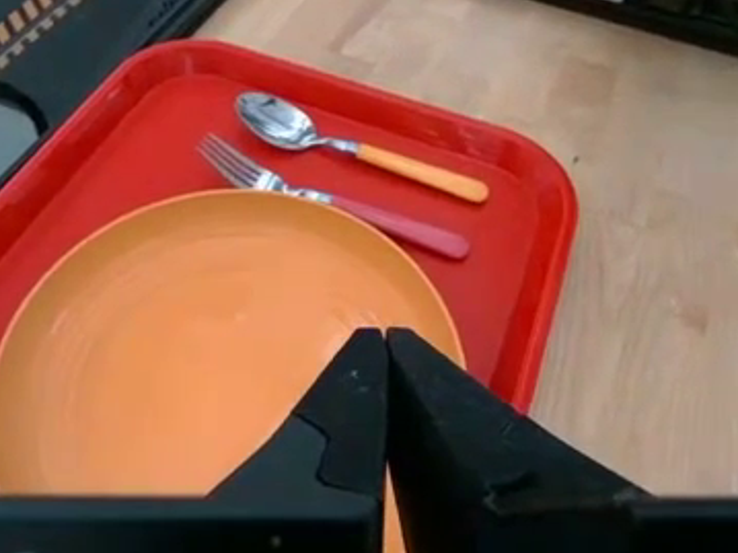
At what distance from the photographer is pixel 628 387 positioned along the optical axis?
407 mm

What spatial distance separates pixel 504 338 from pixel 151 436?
21.3 cm

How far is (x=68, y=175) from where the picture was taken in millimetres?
449

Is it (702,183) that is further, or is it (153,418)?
(702,183)

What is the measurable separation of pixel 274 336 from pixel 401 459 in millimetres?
305

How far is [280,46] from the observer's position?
0.561 meters

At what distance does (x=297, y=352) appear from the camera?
38.6cm

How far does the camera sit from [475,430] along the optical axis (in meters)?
0.073

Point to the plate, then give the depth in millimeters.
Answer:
(173, 350), 377 millimeters

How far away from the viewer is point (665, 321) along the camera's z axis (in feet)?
1.431

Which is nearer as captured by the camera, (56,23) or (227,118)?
(227,118)

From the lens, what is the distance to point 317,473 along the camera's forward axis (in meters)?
0.063

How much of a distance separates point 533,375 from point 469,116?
208mm

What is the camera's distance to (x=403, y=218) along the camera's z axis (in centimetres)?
45.3

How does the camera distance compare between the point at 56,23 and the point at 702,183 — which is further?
the point at 56,23

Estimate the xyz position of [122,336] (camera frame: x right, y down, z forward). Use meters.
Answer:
(-0.142, 0.034, 0.375)

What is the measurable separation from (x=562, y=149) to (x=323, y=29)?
9.12 inches

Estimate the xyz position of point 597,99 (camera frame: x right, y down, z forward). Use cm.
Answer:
(18.7, -14.6, 55.7)
